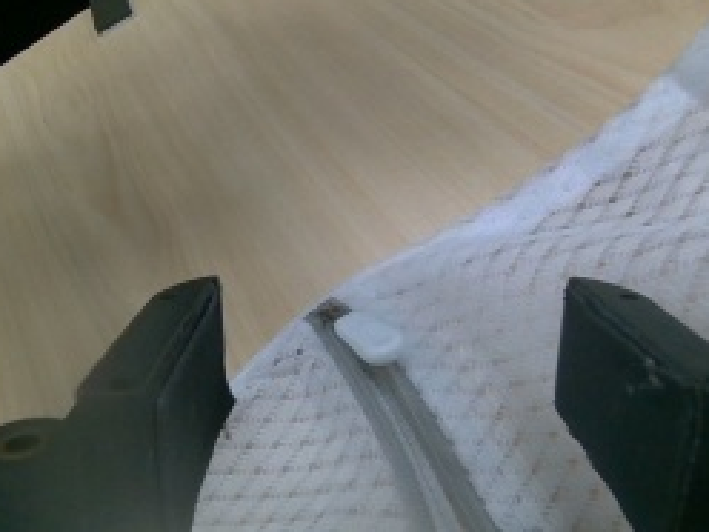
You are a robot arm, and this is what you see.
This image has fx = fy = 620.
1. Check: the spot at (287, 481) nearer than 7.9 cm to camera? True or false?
false
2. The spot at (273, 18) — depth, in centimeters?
Its depth is about 27.0 cm.
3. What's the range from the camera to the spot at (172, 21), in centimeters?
30.0 cm or so.
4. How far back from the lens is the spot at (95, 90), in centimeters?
Its depth is about 28.8 cm.
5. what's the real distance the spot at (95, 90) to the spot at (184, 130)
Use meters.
Estimated: 0.073 m.
